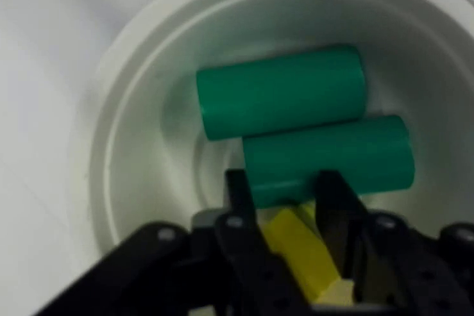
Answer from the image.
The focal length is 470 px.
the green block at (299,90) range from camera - 182 mm
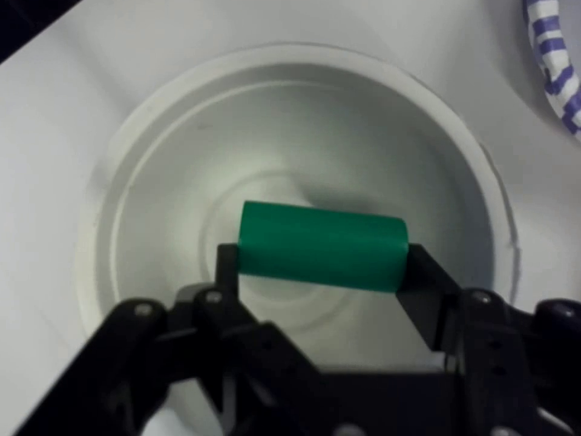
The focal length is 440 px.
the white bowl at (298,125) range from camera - 187 mm
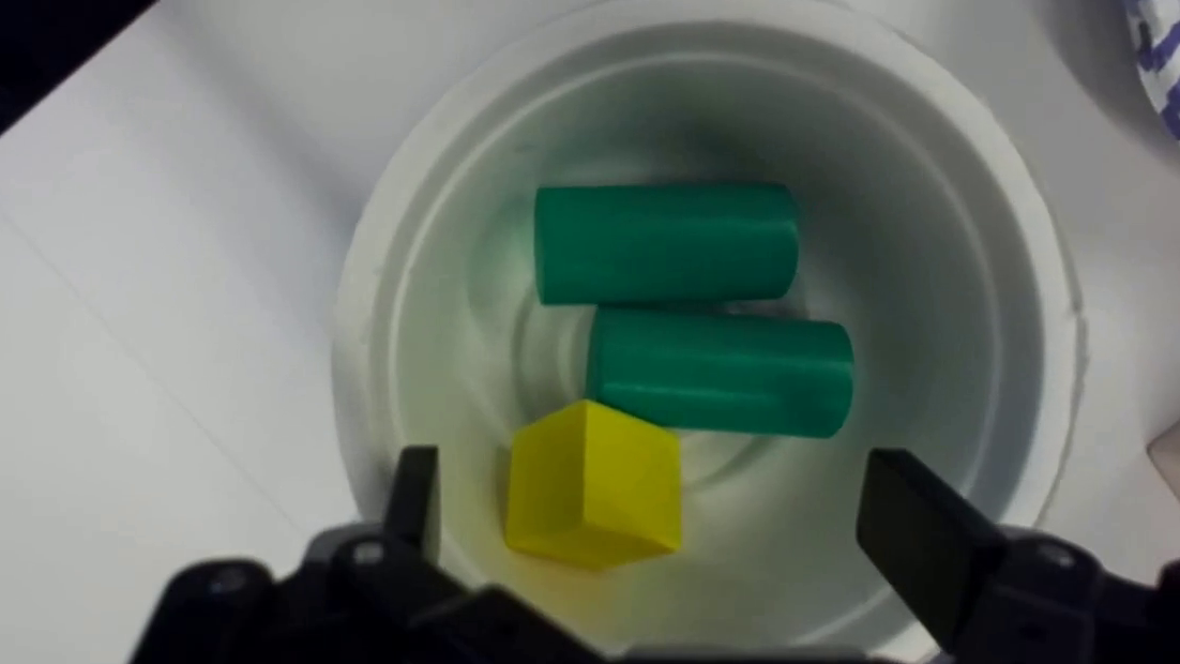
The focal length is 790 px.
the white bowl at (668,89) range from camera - 173 mm
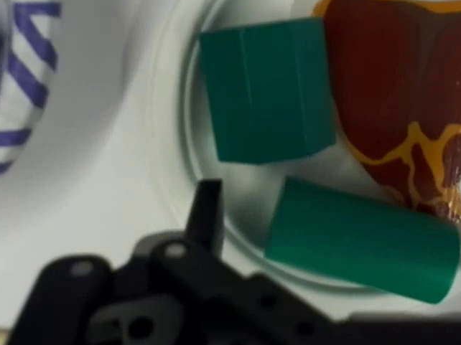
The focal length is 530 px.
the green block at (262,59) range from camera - 154 mm
